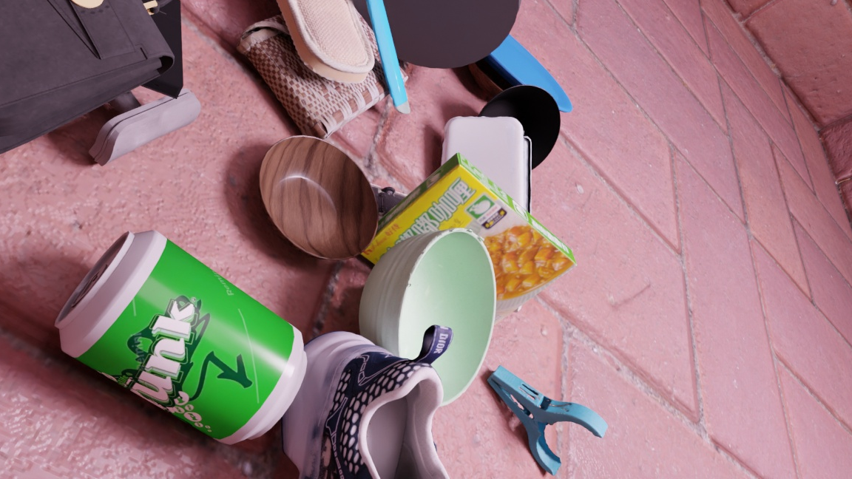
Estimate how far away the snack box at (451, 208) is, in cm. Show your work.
Endpoints: (404, 196), (527, 300)
Real span ≈ 15.3 cm
Span in pixels = √((527 - 404)² + (300 - 196)²) = 161 px
Focal length ≈ 680 px
Depth = focal length · real span / span in pixels = 680 · 15.3 / 161 = 64.6 cm
